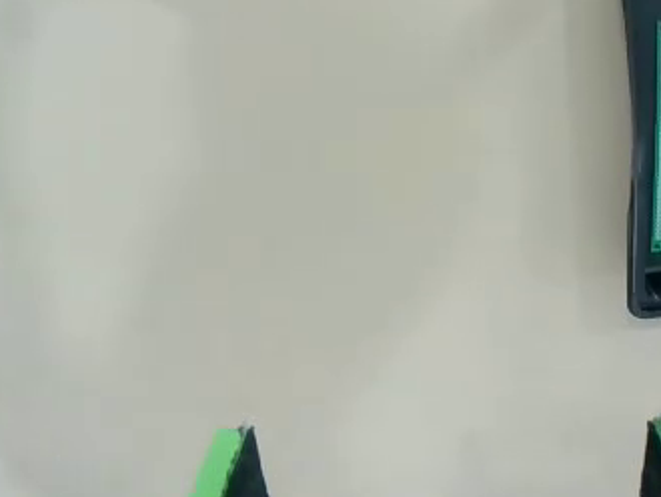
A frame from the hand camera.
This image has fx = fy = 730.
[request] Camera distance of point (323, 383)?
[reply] 400 mm
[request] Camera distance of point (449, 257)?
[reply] 364 mm
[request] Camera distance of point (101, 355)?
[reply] 411 mm
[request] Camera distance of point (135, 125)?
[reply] 356 mm
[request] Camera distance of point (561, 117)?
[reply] 331 mm
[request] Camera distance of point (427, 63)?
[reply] 329 mm
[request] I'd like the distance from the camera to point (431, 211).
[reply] 356 mm
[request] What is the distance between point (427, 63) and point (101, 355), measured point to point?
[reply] 248 mm
